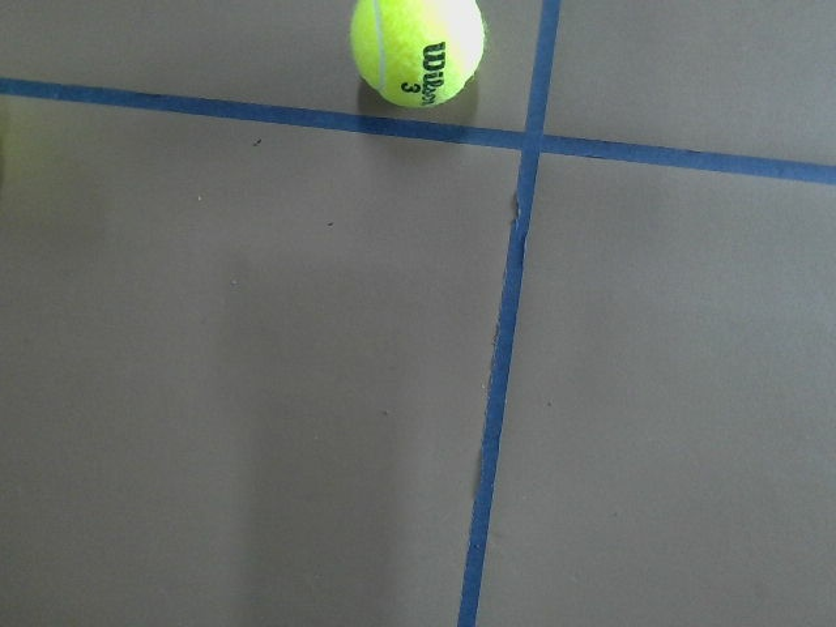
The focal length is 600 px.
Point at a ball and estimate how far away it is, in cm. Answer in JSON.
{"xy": [416, 48], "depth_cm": 28.7}
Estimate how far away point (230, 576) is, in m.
0.36
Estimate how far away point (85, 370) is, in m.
0.37
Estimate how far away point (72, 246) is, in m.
0.37
